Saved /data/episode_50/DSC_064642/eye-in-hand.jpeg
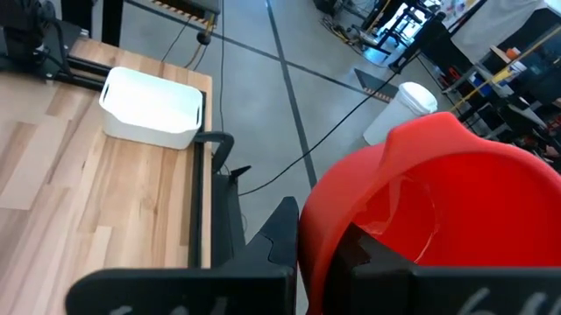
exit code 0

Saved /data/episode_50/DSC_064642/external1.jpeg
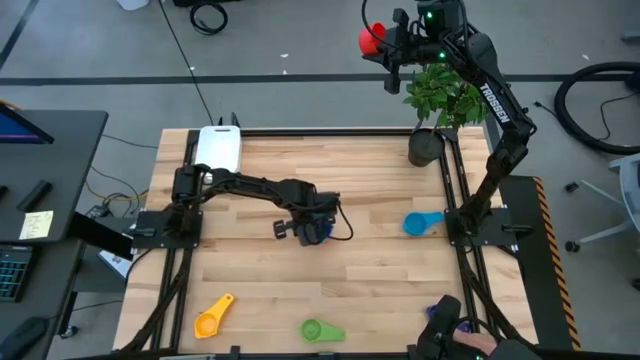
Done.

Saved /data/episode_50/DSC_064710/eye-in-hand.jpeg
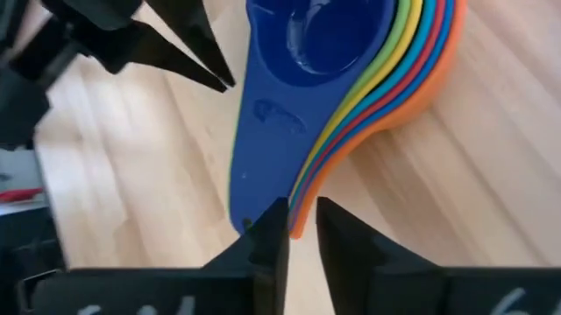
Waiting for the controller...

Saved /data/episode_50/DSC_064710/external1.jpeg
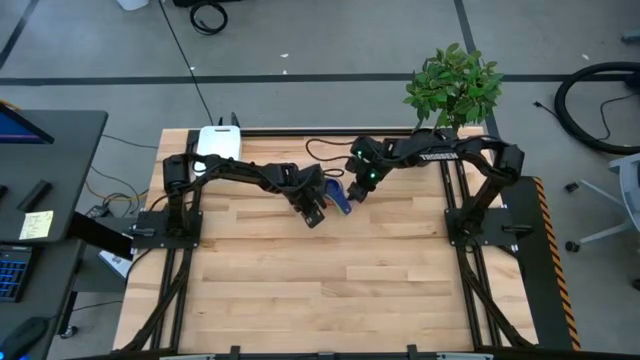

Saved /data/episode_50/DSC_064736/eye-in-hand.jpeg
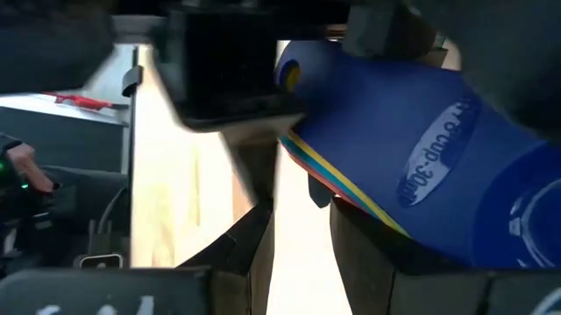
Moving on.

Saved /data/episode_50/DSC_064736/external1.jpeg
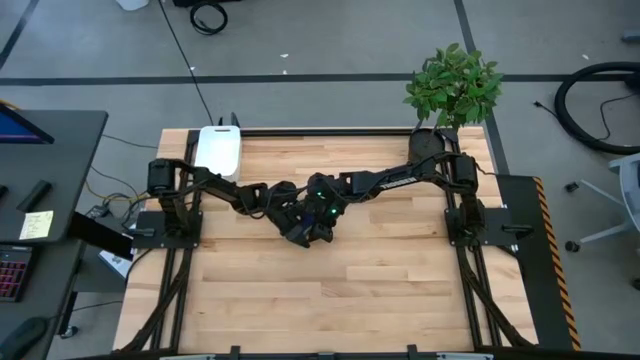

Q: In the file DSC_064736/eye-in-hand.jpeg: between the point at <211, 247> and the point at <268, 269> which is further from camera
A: The more distant is the point at <268, 269>.
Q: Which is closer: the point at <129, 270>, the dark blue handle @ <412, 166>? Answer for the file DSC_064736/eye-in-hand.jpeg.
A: The nearer one is the point at <129, 270>.
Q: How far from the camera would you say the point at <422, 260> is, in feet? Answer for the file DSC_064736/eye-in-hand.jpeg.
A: Roughly 0.2 ft from the viewpoint.
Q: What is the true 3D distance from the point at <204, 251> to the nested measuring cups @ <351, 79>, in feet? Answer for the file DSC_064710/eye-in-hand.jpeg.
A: Around 0.7 ft.
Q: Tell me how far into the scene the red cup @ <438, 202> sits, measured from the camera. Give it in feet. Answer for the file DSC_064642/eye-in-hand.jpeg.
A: 0.4 ft.
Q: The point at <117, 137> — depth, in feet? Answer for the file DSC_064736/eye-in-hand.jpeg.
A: 7.5 ft, roughly.
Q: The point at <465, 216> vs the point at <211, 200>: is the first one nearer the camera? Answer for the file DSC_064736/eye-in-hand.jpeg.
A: yes
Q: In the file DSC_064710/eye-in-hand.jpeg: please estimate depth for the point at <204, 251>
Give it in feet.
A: 0.8 ft from the camera.
